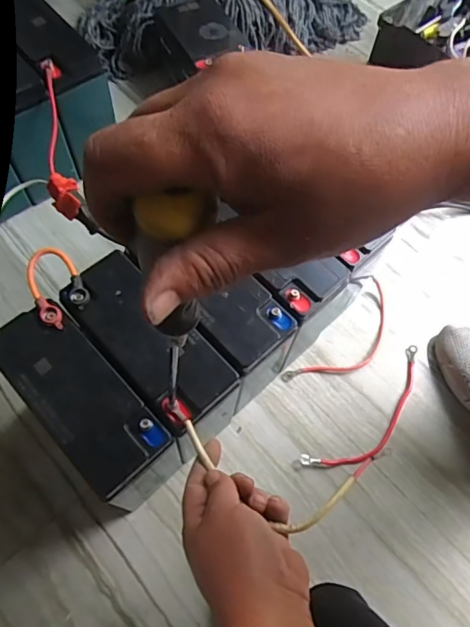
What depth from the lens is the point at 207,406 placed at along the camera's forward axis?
0.418m

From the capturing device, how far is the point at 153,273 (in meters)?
0.171

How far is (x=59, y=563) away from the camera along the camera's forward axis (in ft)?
1.678

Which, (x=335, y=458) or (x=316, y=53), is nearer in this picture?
(x=335, y=458)

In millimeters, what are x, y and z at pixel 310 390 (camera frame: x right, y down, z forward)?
(97, 99, 610)

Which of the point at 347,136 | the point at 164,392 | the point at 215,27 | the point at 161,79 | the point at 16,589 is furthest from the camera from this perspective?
the point at 161,79

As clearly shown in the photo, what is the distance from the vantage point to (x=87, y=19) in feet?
2.774

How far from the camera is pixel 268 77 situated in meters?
0.158

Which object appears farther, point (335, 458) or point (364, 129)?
point (335, 458)

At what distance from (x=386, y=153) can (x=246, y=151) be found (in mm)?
47

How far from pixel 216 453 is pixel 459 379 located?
0.355 metres

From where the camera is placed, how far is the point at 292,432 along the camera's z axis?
23.13 inches

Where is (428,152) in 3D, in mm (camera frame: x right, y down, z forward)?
(65, -54, 159)

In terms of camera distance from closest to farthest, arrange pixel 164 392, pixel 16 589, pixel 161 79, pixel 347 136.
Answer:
pixel 347 136 < pixel 164 392 < pixel 16 589 < pixel 161 79

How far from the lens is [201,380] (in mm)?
420

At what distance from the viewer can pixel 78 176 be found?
713 mm

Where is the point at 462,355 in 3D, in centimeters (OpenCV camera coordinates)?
(28.8, 5.3, 59.9)

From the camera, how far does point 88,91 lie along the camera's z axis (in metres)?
0.712

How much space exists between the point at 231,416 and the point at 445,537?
0.282m

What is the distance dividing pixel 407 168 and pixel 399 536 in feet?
1.667

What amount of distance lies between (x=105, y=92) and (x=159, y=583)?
26.03 inches

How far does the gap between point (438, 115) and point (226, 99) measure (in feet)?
0.236

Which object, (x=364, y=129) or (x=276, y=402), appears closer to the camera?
(x=364, y=129)
